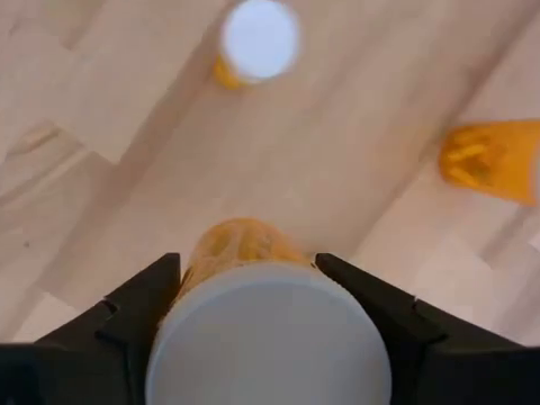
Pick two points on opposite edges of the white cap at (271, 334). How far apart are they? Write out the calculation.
Physical span ≈ 3.9 cm
Edge pixels: (158, 334), (378, 334)
Span in pixels = 378 − 158 = 220 px
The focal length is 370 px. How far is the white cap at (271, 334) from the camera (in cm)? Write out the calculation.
Depth = focal length × physical span / span in pixels = 370 × 3.9 / 220 = 6.6 cm
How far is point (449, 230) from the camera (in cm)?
22.1
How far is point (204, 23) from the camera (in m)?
0.18
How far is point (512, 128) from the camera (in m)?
0.17
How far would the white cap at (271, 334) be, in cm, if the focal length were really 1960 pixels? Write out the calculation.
Depth = focal length × physical span / span in pixels = 1960 × 3.9 / 220 = 34.7 cm
